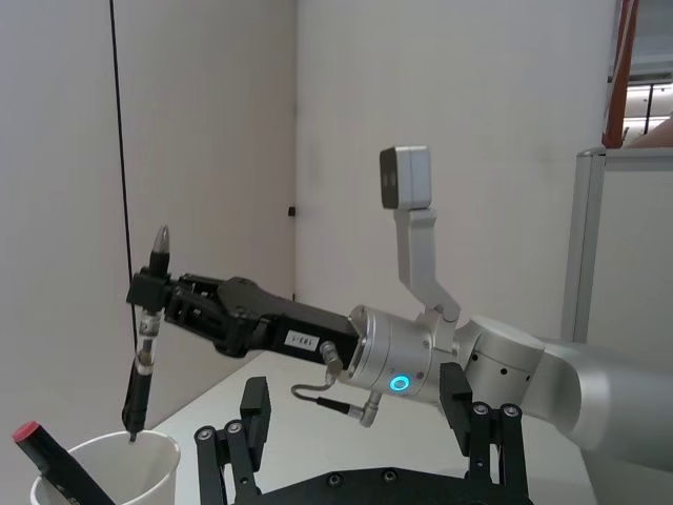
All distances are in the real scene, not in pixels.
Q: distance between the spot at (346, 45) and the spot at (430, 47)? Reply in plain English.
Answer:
The spot at (430, 47) lies at a distance from the spot at (346, 45) of about 6.2 in.
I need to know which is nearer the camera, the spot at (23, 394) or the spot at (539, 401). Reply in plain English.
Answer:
For the spot at (23, 394) versus the spot at (539, 401), closer to the camera is the spot at (539, 401).
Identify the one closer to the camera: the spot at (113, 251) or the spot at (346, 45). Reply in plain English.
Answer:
In this photo, of the spot at (113, 251) and the spot at (346, 45), the one closer to the camera is the spot at (113, 251).
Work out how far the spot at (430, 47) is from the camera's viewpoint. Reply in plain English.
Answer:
By my estimate, the spot at (430, 47) is 29.1 in from the camera.
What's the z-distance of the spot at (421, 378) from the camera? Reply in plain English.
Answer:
The spot at (421, 378) is at a depth of 11.3 in.
